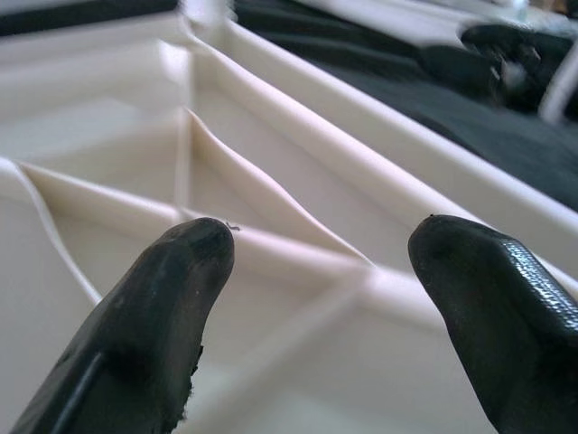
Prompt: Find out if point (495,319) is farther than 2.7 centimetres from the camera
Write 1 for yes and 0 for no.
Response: 1

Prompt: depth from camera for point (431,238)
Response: Approximately 9.1 centimetres.

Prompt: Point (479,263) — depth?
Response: Approximately 7.2 centimetres.

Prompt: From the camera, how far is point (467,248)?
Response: Approximately 7.7 centimetres.

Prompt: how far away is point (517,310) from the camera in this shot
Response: Approximately 6.1 centimetres.

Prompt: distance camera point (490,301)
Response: Approximately 6.8 centimetres.

